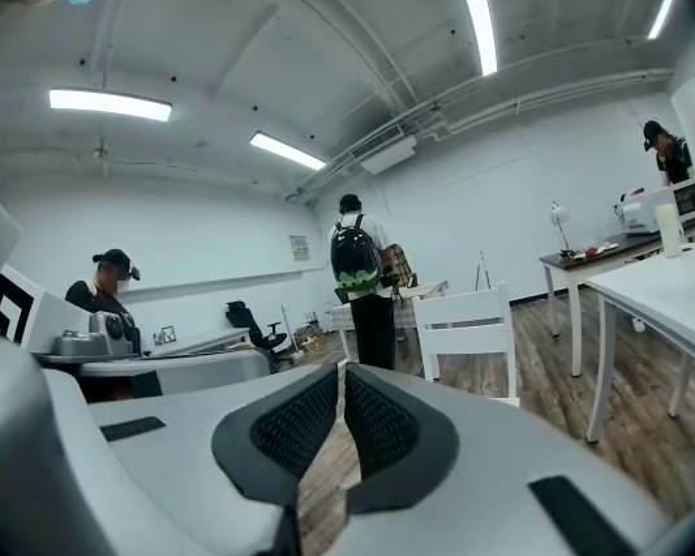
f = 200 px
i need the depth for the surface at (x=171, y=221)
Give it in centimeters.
209.9 cm
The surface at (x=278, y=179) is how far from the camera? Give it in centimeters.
328.9 cm
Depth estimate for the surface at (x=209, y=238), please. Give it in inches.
99.6 in
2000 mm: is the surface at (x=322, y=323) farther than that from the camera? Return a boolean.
true
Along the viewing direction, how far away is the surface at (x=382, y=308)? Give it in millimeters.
1389 mm
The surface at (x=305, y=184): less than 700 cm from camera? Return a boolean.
true
